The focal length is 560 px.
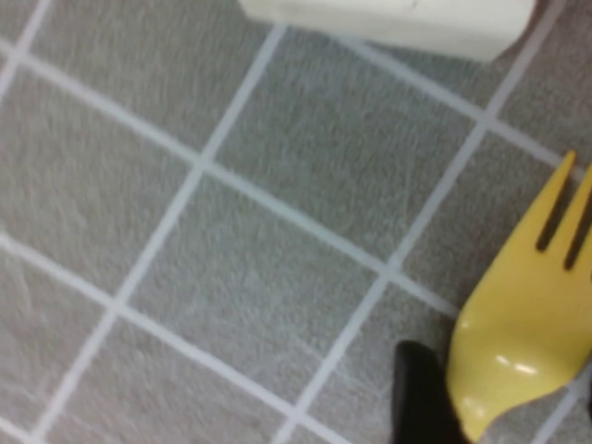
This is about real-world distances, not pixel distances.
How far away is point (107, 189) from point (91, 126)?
13 mm

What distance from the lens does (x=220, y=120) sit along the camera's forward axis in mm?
114

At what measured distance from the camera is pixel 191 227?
11.6 centimetres

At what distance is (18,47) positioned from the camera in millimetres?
113

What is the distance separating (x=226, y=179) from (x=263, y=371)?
0.134 feet

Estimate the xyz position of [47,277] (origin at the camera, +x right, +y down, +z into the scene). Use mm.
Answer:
(-51, 9, 118)

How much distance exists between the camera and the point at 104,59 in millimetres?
114

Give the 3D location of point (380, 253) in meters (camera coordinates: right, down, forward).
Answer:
(0.018, 0.004, 0.116)

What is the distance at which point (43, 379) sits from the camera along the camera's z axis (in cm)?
12.0

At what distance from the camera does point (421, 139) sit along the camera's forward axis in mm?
113

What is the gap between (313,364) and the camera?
4.64 inches

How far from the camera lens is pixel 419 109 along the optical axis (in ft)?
0.37

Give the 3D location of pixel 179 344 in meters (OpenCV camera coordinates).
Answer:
(-0.024, 0.023, 0.118)

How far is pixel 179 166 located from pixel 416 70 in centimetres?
5.1

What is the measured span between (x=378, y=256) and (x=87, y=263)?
0.06m

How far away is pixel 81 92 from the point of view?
0.375 feet

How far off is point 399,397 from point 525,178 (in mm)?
51
